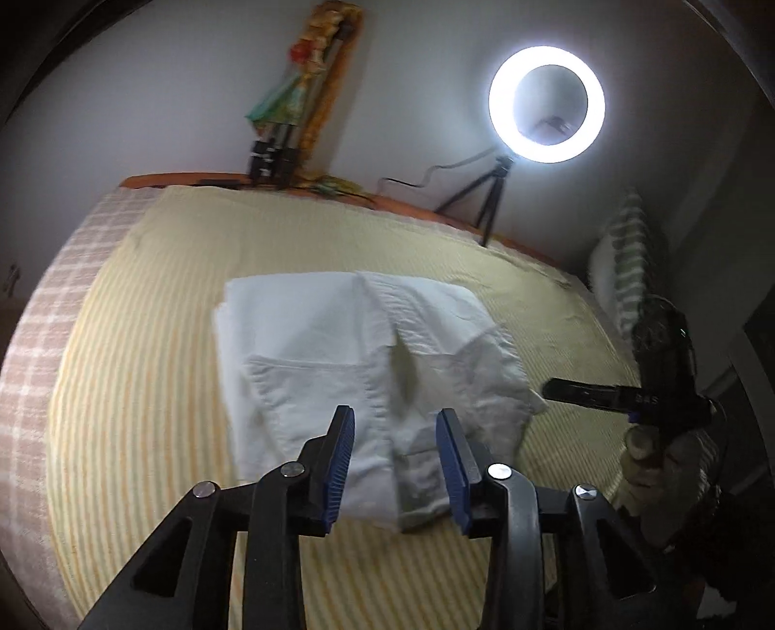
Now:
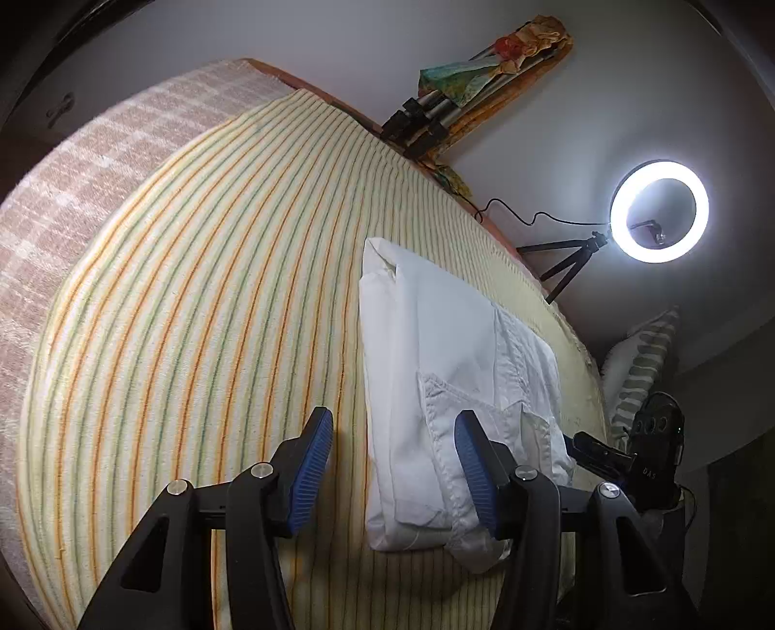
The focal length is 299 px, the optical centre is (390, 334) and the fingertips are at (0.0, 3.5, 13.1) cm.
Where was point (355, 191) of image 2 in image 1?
[223, 248]
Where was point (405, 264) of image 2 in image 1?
[236, 288]
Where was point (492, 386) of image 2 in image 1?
[355, 347]
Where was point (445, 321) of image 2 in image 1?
[281, 317]
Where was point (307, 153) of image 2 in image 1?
[179, 239]
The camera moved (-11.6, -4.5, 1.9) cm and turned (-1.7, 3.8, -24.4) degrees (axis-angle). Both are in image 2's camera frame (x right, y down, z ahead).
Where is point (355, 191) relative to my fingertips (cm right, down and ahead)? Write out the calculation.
Match in image 1: (223, 248)
Lens distortion: too large to triangulate
Estimated depth ≈ 24.7 cm
Right of the camera ≈ -3.2 cm
Down from the camera ≈ -12.9 cm
Offset = (right, down, depth) - fingertips = (-3.2, -12.9, 24.7) - (0.0, 3.5, 13.1) = (-3.2, -16.4, 11.6) cm
Is that point where the fingertips would close? no
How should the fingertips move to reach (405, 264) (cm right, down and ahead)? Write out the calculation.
Match in image 1: (236, 288)
Lens distortion: too large to triangulate
Estimated depth ≈ 19.3 cm
Right of the camera = (x - centre x) * depth / focal length = (405 - 390) * 19.3 / 299 = 1.0 cm
Down from the camera = (y - centre y) * depth / focal length = (264 - 334) * 19.3 / 299 = -4.5 cm
Offset = (right, down, depth) - fingertips = (1.0, -4.5, 19.3) - (0.0, 3.5, 13.1) = (1.0, -8.0, 6.2) cm
Is that point where the fingertips would close? no
